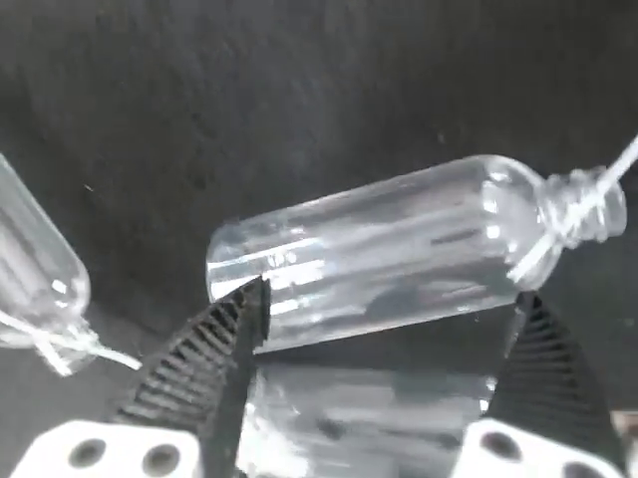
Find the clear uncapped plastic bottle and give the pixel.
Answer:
(399, 250)

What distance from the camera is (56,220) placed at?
0.595ft

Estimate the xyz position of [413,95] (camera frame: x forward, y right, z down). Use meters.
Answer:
(0.132, 0.029, -0.041)

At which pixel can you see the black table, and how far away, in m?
(300,100), 0.141 m

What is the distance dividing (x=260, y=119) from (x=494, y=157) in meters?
0.073

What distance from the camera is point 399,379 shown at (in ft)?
0.559

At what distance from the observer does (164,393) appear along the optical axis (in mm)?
92

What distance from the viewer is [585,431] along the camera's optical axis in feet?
0.247

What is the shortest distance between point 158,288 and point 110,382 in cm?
6.6

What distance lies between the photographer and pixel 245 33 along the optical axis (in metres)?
0.137

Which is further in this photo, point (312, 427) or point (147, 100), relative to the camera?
point (312, 427)

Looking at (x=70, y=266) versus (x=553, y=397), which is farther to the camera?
(x=70, y=266)

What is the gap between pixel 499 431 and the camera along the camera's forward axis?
2.89 inches

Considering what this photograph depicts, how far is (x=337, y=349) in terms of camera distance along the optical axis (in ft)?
0.566

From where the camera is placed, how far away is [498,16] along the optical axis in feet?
0.395

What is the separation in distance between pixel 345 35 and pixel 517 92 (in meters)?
0.051

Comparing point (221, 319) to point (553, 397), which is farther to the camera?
point (221, 319)

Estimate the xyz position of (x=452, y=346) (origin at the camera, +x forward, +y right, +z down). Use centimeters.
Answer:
(16.0, 4.9, 3.9)

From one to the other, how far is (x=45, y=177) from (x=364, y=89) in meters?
0.128
